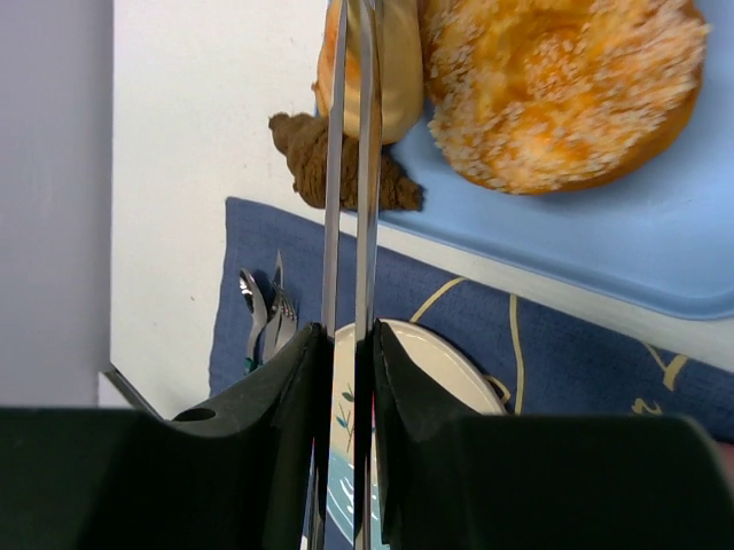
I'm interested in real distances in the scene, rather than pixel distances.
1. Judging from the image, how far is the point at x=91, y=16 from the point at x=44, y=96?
129 mm
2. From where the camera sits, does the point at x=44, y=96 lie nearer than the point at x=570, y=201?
nope
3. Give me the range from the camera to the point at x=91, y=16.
614 mm
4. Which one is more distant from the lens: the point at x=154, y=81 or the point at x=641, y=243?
the point at x=154, y=81
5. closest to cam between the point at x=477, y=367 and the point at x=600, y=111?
the point at x=600, y=111
